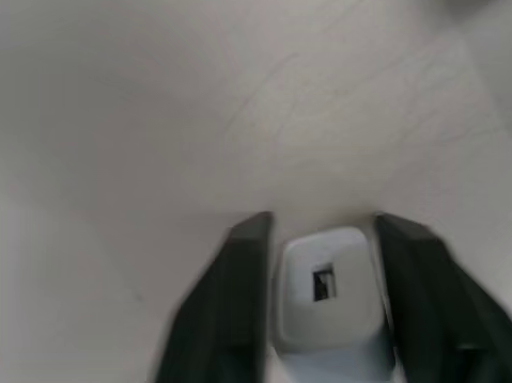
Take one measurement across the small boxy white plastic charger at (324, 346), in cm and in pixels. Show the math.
Physical size ≈ 2.2 cm
Opposite edges: (280, 357), (388, 331)
Size in the image = sqrt((388 - 280)^2 + (357 - 331)^2) = 111 px
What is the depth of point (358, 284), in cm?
9.5
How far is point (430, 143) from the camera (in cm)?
9.3
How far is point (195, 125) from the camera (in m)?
0.091
